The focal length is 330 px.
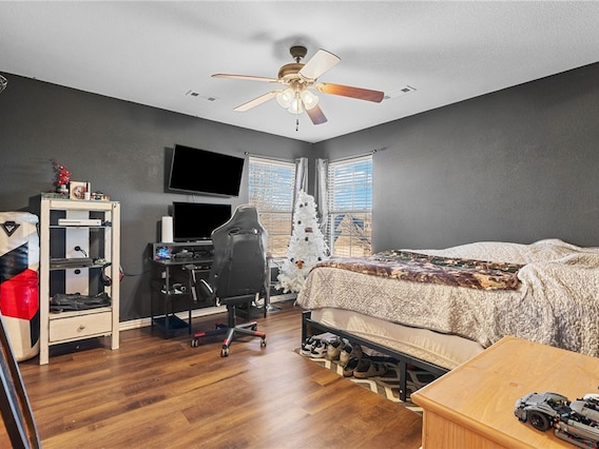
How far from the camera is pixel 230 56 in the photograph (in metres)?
2.71

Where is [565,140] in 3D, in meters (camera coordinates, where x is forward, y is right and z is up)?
(2.86, 2.33, 0.73)

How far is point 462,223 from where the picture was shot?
360cm

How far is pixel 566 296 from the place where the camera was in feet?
5.60

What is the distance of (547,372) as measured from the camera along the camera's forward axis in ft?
3.26

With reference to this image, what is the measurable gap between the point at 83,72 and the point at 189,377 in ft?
9.13

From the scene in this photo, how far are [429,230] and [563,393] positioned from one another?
316 centimetres

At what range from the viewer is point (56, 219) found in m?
3.30

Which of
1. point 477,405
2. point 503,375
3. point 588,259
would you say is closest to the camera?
point 477,405

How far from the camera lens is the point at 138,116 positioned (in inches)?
150

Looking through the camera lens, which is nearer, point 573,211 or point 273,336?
point 573,211

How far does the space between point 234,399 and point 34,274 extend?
205 cm

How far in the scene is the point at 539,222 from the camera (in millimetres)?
3022

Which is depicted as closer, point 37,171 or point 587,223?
point 587,223

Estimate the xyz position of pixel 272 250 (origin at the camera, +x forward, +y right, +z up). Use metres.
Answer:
(5.11, -0.41, -0.40)

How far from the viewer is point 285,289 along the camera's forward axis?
4800 millimetres

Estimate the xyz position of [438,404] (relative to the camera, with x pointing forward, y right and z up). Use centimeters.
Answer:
(82, 35, -45)

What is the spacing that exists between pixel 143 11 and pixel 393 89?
7.38ft

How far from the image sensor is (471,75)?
9.71 feet

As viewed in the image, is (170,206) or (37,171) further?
(170,206)

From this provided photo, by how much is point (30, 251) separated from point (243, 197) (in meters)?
2.43

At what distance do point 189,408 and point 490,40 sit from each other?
3283 mm

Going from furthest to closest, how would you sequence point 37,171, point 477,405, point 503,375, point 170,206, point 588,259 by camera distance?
point 170,206
point 37,171
point 588,259
point 503,375
point 477,405
